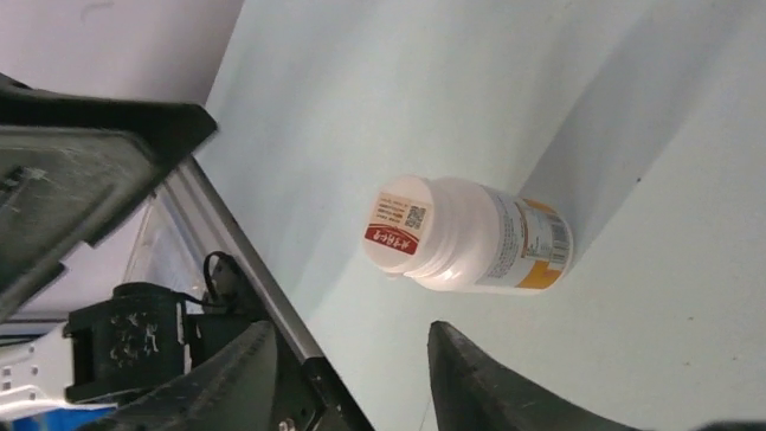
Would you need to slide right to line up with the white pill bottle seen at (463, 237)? Yes
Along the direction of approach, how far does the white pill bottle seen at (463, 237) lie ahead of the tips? Approx. 5.5 centimeters.
